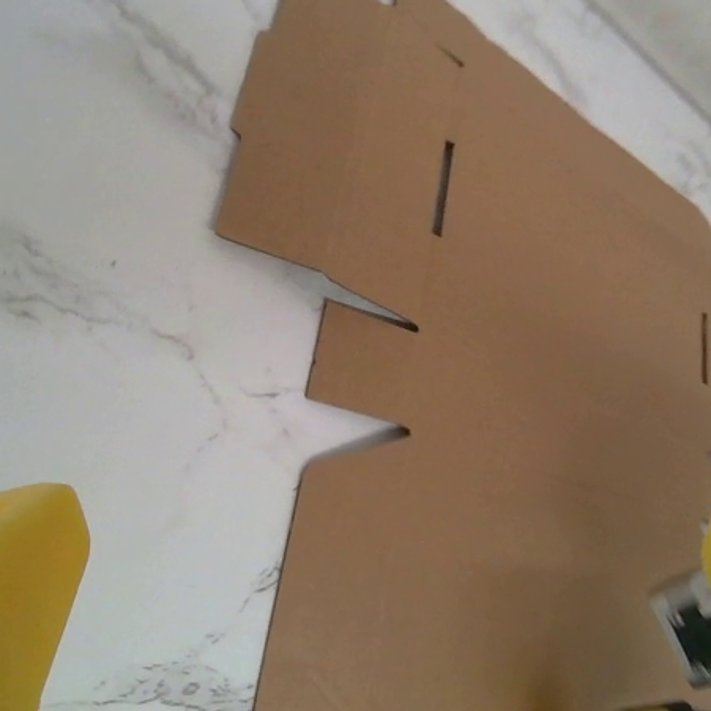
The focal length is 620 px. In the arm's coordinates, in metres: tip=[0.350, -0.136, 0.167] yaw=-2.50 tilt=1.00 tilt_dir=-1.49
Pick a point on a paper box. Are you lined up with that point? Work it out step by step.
Paper box: at (552, 347)
Going straight down, the gripper lands at: (111, 507)
Error right in the picture ≈ 0.240 m
Error up in the picture ≈ 0.095 m
Picture right, in the arm's axes = (cos(yaw), sin(yaw)) = (cos(-2.50), sin(-2.50)) = (-0.801, -0.598)
Picture up, in the arm's axes = (-sin(yaw), cos(yaw)) = (0.598, -0.801)
Move = error right × picture right + error up × picture up = 0.240 × (-0.801, -0.598) + 0.095 × (0.598, -0.801) = (-0.135, -0.220) m
New position = tip + move = (0.350, -0.136) + (-0.135, -0.220) = (0.215, -0.356) m
Length of the move = √((-0.135)² + (-0.220)²) = 0.258 m
Lined up (within 0.02 m)? 0.258 ≥ 0.02, so no
